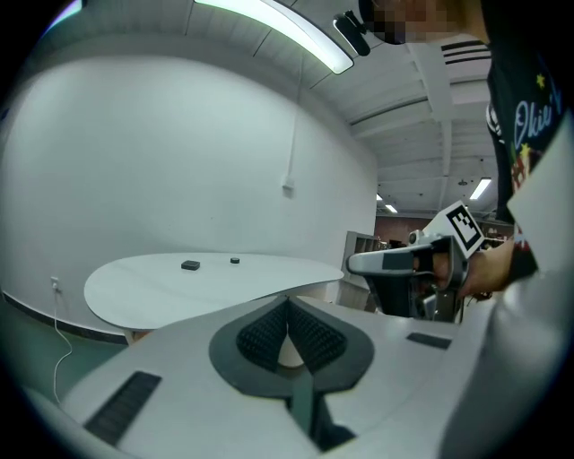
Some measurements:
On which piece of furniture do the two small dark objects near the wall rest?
The white table
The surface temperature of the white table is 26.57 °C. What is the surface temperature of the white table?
26.57 °C
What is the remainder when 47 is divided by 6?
5
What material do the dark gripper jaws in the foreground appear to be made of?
Plastic or rubber
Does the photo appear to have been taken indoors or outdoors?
Indoors
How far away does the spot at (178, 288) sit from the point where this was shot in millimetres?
around 338 mm
